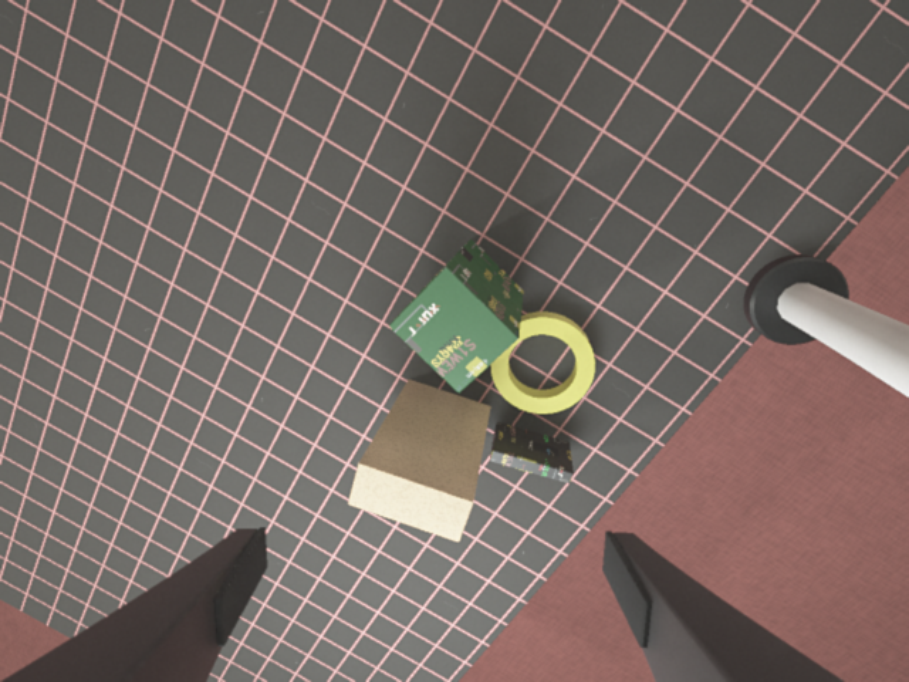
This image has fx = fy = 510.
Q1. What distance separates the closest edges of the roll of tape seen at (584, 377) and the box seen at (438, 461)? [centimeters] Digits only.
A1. 3

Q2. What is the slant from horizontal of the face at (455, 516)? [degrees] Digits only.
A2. 0

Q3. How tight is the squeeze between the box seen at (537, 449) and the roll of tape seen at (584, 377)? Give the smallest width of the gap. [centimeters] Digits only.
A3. 3

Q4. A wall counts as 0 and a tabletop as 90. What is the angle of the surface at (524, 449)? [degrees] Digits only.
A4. 0

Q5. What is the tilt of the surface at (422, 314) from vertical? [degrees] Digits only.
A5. 90

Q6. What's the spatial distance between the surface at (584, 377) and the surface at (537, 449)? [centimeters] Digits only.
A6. 10

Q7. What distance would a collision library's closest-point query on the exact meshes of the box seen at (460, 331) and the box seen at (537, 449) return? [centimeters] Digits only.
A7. 11

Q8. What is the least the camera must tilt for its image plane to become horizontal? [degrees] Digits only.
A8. 20

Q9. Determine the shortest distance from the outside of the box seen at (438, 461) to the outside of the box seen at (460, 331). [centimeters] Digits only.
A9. 8

